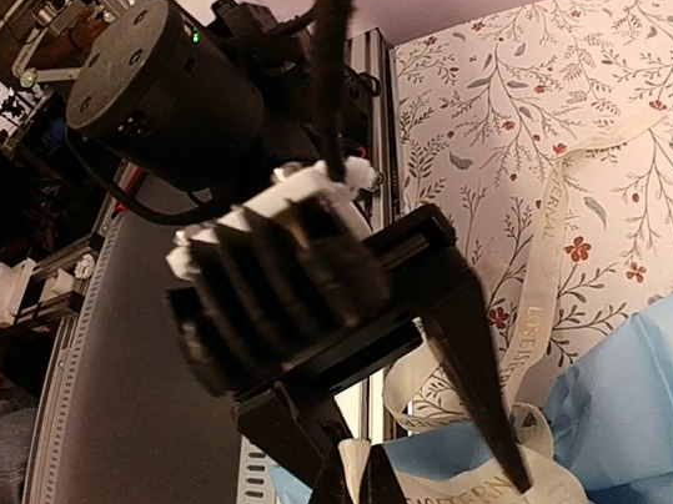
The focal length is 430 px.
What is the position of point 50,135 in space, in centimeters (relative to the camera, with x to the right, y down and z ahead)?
(-209.2, -83.5, 254.5)

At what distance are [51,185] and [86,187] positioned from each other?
0.308m

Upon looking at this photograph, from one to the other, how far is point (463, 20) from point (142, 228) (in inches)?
22.19

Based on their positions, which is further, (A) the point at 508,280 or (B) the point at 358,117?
(B) the point at 358,117

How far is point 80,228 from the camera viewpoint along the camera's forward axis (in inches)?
100.92

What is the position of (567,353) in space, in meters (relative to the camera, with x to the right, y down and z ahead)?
(0.148, 0.066, 0.241)

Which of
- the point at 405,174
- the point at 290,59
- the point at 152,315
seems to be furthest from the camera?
the point at 152,315

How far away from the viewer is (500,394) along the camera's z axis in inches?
4.79

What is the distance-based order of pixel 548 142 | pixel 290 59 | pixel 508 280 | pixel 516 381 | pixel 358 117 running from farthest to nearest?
pixel 358 117, pixel 548 142, pixel 508 280, pixel 516 381, pixel 290 59

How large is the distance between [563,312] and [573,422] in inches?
3.99

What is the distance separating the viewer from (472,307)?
4.95 inches

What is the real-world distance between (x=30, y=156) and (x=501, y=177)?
3.396m

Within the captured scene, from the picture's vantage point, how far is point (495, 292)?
0.288 m

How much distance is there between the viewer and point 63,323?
600 mm

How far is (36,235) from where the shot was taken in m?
2.488

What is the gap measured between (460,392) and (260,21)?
195mm

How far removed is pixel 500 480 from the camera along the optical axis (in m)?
0.135

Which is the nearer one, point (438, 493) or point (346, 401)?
point (438, 493)

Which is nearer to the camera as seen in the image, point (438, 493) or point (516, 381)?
point (438, 493)

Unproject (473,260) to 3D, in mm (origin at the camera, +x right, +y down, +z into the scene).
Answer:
(103, 6, 309)

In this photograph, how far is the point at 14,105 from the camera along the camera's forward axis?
259.2 centimetres

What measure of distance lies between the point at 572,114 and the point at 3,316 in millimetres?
1011

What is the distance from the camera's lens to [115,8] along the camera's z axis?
1.626 feet
